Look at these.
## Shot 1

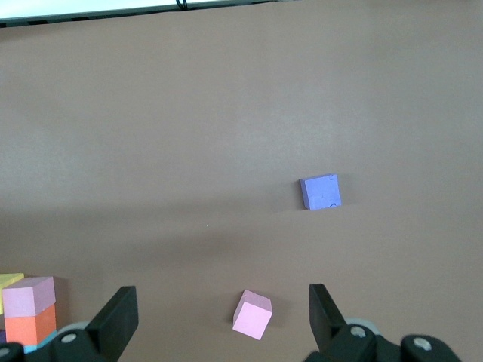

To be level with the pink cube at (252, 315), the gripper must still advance 37cm.
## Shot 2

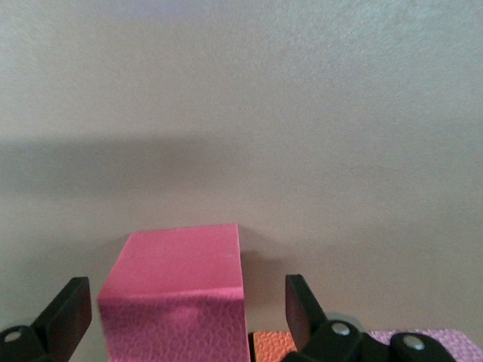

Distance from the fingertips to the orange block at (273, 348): 7cm.
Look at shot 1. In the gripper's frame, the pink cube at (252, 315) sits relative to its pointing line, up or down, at 24cm down.
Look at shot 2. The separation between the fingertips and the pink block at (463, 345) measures 16cm.
